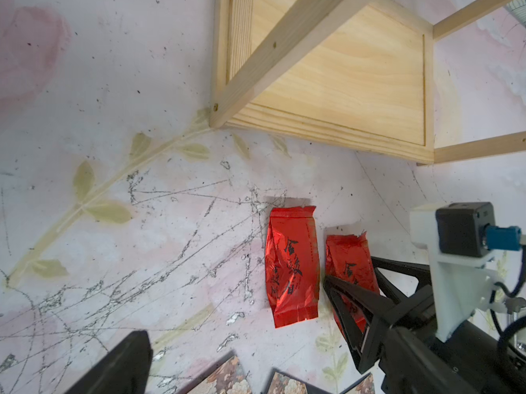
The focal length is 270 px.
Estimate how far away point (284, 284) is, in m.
0.240
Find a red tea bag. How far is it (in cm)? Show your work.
Location: (292, 259)
Edges: (265, 268), (319, 265)
Span in the image = √((319 - 265)² + (268 - 265)²) = 54 px
Real span ≈ 5.3 cm
Distance from the camera = focal length · real span / span in the image = 270 · 5.3 / 54 = 26.5 cm
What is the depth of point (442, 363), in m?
0.076
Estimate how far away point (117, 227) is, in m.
0.198
